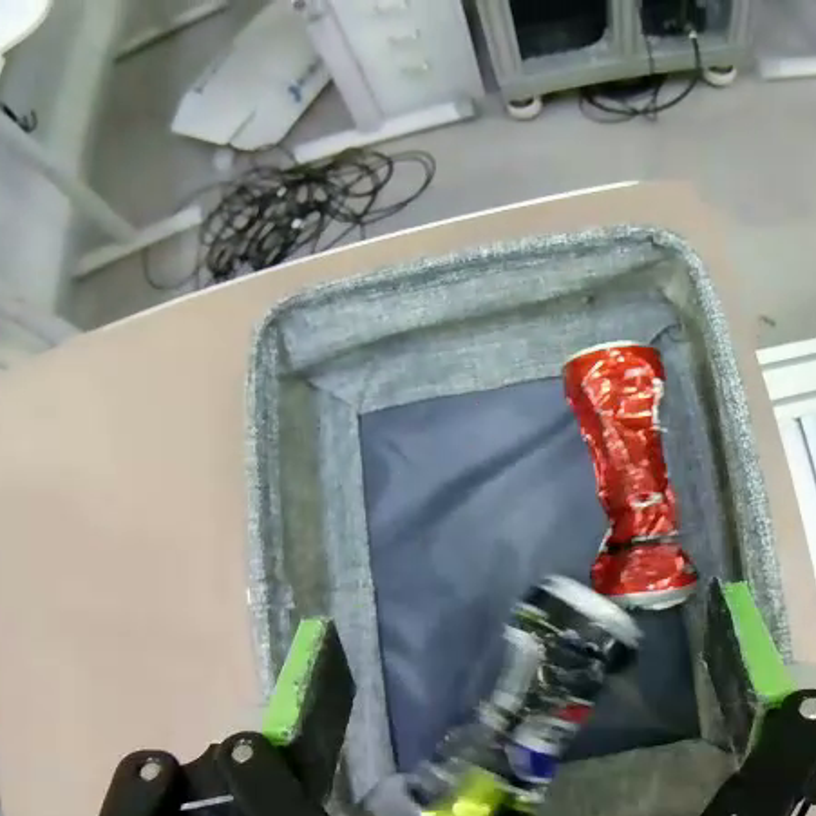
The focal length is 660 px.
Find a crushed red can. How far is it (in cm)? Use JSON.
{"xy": [625, 471], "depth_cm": 29.7}
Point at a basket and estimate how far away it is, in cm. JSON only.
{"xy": [460, 299], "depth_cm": 32.3}
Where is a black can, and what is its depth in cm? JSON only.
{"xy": [540, 695], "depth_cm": 27.0}
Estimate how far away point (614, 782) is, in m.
0.300
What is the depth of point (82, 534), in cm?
39.0
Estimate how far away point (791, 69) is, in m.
1.349
